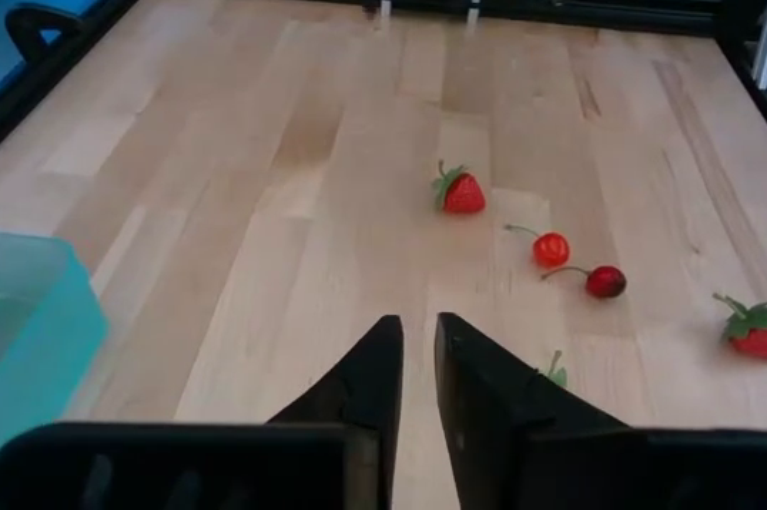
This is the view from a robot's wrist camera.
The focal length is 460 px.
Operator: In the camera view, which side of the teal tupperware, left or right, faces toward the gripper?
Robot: Right.
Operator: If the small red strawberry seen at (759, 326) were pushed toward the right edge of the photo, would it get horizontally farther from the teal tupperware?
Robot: Yes.
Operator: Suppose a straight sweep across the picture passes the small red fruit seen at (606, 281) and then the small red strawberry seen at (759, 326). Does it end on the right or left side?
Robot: Right.
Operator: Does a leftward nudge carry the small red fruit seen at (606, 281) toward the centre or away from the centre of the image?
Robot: Toward the centre.
